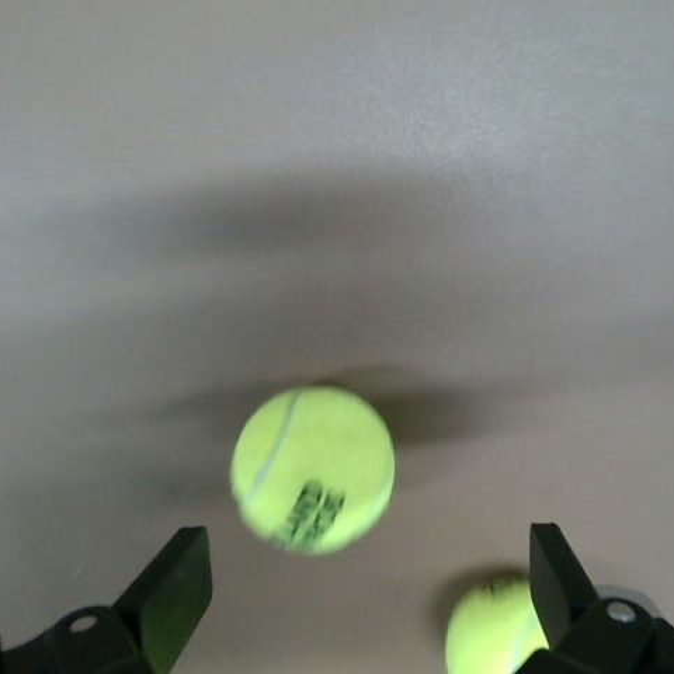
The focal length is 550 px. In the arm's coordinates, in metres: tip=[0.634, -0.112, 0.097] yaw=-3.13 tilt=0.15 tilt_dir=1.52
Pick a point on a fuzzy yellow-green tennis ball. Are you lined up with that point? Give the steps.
Fuzzy yellow-green tennis ball: at (313, 452)
Where the gripper would land: (379, 441)
Gap right in the image ≈ -0.025 m
Gap up in the image ≈ 0.002 m
Image right, in the arm's axes = (cos(yaw), sin(yaw)) = (cos(-3.13), sin(-3.13)) = (-1.000, -0.012)
Image up, in the arm's axes = (-sin(yaw), cos(yaw)) = (0.012, -1.000)
Move = gap right × image right + gap up × image up = -0.025 × (-1.000, -0.012) + 0.002 × (0.012, -1.000) = (0.025, -0.002) m
New position = tip + move = (0.634, -0.112) + (0.025, -0.002) = (0.659, -0.114) m
Length of the move = √(0.025² + (-0.002)²) = 0.025 m
Lined up (within 0.02 m)? 0.025 ≥ 0.02, so no
